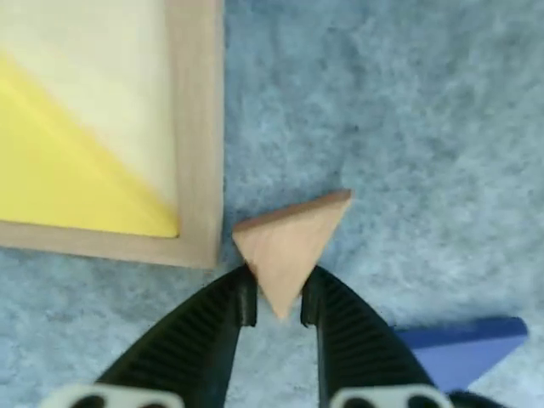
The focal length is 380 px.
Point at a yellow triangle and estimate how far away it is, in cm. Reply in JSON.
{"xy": [68, 179], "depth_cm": 10.7}
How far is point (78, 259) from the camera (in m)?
0.121
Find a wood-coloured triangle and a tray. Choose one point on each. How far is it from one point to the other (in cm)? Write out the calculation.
Wood-coloured triangle: pixel (289, 241), depth ~ 10.3 cm
Tray: pixel (196, 127), depth ~ 9.5 cm
Offset across the image ~ 3.7 cm
Depth offset = 10.3 - 9.5 = 0.8 cm
Total distance = sqrt(offset across the image**2 + depth offset**2) = sqrt(3.7**2 + 0.8**2) = 3.8 cm
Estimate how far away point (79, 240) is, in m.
0.115
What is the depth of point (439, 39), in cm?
8.4
